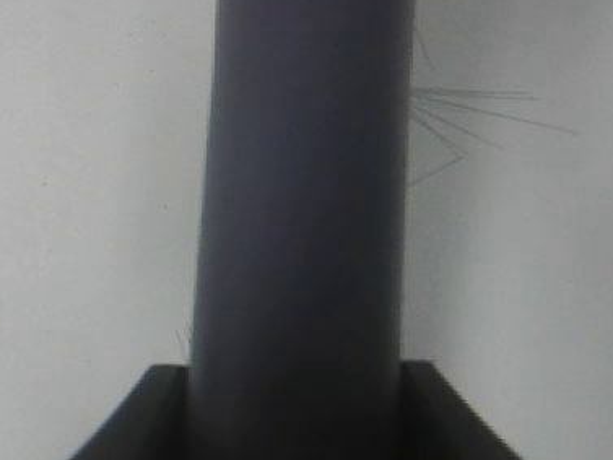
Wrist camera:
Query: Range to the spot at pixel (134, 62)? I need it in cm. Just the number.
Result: 21.5
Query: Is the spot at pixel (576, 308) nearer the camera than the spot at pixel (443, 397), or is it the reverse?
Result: spot at pixel (443, 397)
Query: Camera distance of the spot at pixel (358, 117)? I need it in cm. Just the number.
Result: 10.6
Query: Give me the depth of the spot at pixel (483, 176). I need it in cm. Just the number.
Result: 23.1
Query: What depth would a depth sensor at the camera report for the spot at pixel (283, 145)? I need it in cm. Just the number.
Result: 10.5
